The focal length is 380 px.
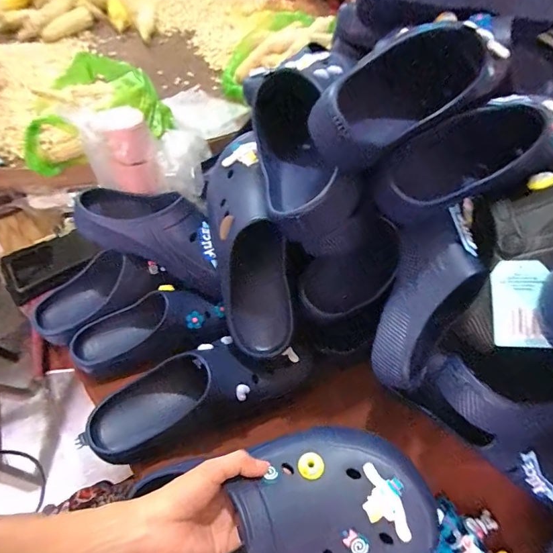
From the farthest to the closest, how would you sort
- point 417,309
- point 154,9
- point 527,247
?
point 154,9, point 417,309, point 527,247

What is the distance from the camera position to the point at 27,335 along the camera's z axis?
139.2cm

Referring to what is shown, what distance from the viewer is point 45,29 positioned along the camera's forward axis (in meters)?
1.270

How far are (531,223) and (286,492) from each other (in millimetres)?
346

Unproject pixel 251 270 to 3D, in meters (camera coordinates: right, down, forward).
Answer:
(-0.032, -0.007, 0.471)

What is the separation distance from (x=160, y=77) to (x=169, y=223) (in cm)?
81.1

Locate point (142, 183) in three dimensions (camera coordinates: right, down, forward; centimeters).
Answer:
(-22.1, -15.3, 62.4)

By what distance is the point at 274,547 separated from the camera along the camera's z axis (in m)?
0.322

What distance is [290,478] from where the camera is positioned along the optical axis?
0.355 m

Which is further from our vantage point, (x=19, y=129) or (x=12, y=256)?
(x=19, y=129)

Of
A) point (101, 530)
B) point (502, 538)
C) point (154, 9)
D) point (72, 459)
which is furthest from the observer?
point (154, 9)

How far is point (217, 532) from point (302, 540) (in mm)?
76

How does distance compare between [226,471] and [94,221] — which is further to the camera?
[94,221]

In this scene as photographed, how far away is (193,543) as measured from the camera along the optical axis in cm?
31.6

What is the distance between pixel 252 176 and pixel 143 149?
19.7 cm

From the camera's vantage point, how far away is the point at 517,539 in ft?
1.545

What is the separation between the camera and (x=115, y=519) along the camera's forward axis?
1.036ft

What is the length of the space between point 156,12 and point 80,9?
24.4 centimetres

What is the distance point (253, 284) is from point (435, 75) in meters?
0.305

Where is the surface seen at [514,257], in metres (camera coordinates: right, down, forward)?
(0.225, -0.018, 0.367)

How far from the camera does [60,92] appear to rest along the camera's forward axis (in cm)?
73.2

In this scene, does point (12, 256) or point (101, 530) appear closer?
point (101, 530)

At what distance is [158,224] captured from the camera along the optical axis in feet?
1.765
